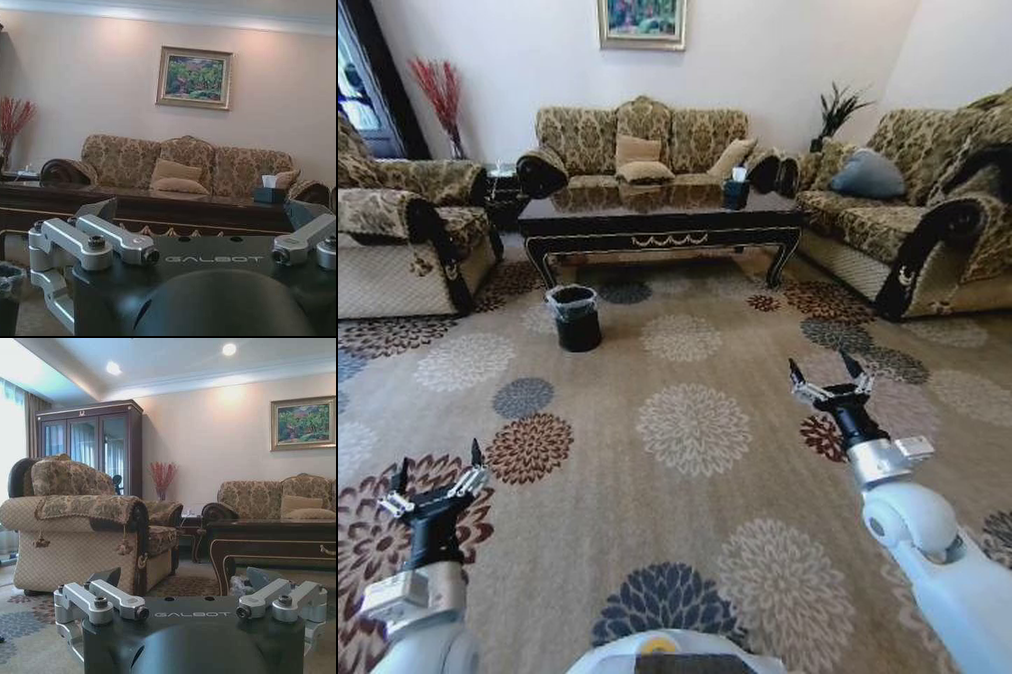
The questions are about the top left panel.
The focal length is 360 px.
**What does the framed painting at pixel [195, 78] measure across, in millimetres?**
767 millimetres

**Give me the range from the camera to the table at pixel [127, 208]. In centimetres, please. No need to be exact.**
It's 155 centimetres away.

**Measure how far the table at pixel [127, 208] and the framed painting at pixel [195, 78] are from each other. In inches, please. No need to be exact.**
99 inches or so.

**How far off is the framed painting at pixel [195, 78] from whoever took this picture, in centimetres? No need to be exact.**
Roughly 386 centimetres.

